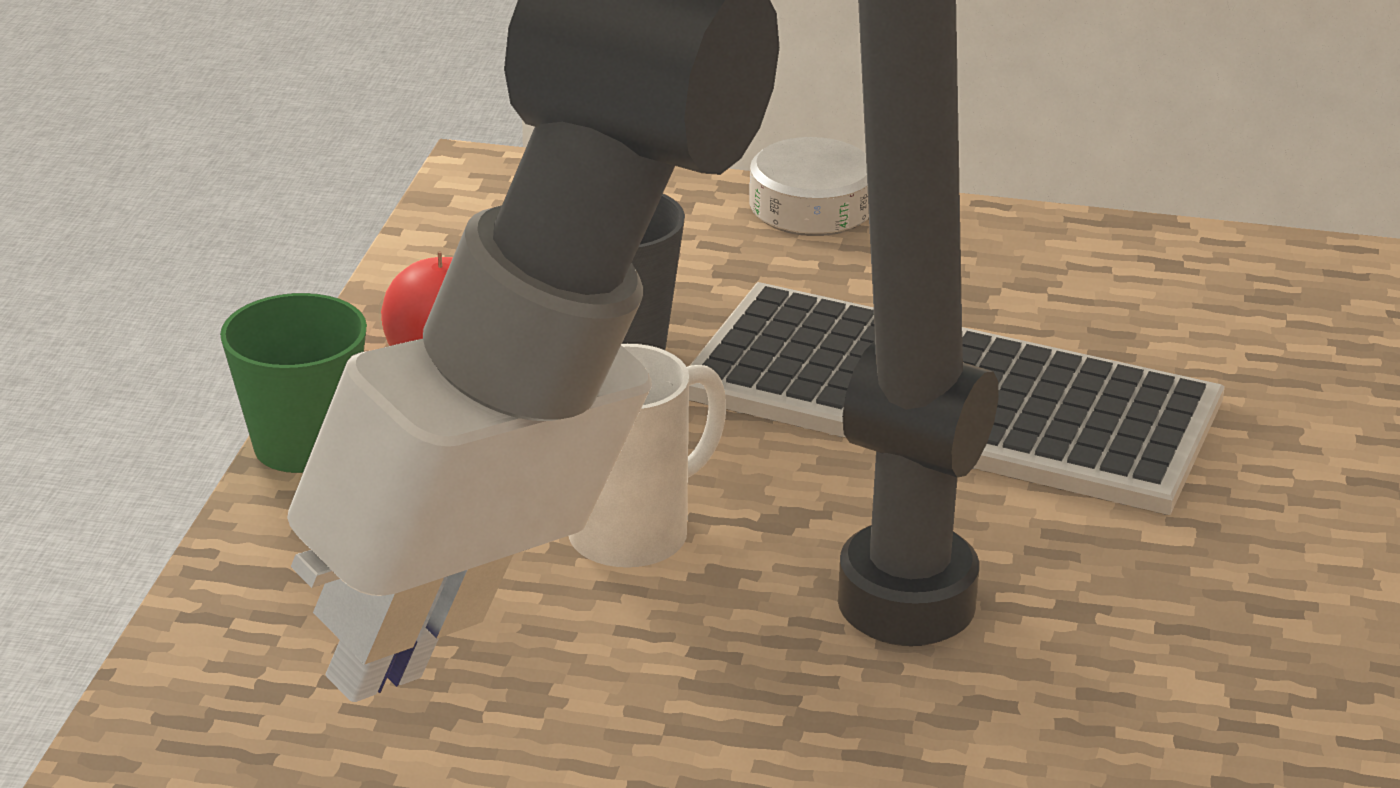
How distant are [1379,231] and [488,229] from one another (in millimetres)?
1342

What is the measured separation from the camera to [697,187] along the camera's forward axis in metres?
1.714

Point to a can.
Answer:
[810, 186]

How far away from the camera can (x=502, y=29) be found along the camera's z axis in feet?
12.256

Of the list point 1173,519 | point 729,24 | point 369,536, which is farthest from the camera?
point 1173,519

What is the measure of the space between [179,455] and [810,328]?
1.400m

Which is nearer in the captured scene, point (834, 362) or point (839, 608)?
point (839, 608)

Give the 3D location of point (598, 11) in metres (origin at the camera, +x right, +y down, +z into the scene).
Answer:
(-0.029, -0.108, 0.701)

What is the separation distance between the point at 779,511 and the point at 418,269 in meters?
0.270

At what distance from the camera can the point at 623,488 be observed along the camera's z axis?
1.315 metres

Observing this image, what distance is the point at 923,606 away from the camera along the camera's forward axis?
4.168 ft

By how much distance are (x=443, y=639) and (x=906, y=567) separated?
0.242m

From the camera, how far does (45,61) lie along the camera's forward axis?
142.51 inches

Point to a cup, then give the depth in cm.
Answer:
(289, 391), 137.4 cm

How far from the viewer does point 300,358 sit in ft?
4.736

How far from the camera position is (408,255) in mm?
1628

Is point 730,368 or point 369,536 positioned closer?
point 369,536

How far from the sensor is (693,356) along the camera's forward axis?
1527 mm

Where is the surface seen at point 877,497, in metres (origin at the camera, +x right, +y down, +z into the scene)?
(0.091, 0.053, 1.269)
